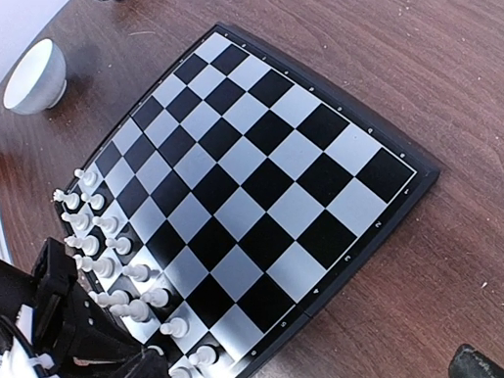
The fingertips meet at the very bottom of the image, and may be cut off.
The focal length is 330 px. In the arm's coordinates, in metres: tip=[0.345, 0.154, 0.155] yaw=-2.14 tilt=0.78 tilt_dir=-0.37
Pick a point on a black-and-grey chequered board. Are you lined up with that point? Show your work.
Black-and-grey chequered board: at (251, 185)
Where the gripper would land if lowered straight down: (345, 334)
Gap right in the picture: about -0.067 m
Gap up in the picture: about 0.114 m
Picture right, in the arm's axes = (cos(yaw), sin(yaw)) = (cos(-2.14), sin(-2.14)) = (-0.539, -0.842)
Picture up, in the arm's axes = (-sin(yaw), cos(yaw)) = (0.842, -0.539)
Move = gap right * picture right + gap up * picture up = -0.067 * (-0.539, -0.842) + 0.114 * (0.842, -0.539) = (0.132, -0.005) m
Target = tip + move = (0.345, 0.154) + (0.132, -0.005) = (0.477, 0.149) m
Length of the move = sqrt(0.132^2 + (-0.005)^2) = 0.132 m
Lined up (within 0.02 m)? 0.132 >= 0.02, so no
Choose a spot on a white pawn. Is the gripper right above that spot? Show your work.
White pawn: at (96, 201)
Where the gripper would land if lowered straight down: (345, 334)
Gap right in the picture: about -0.236 m
Gap up in the picture: about 0.113 m
Picture right, in the arm's axes = (cos(yaw), sin(yaw)) = (cos(-2.14), sin(-2.14)) = (-0.539, -0.842)
Picture up, in the arm's axes = (-sin(yaw), cos(yaw)) = (0.842, -0.539)
Move = gap right * picture right + gap up * picture up = -0.236 * (-0.539, -0.842) + 0.113 * (0.842, -0.539) = (0.222, 0.138) m
Target = tip + move = (0.345, 0.154) + (0.222, 0.138) = (0.567, 0.292) m
Length of the move = sqrt(0.222^2 + 0.138^2) = 0.261 m
Lined up (within 0.02 m)? 0.261 >= 0.02, so no
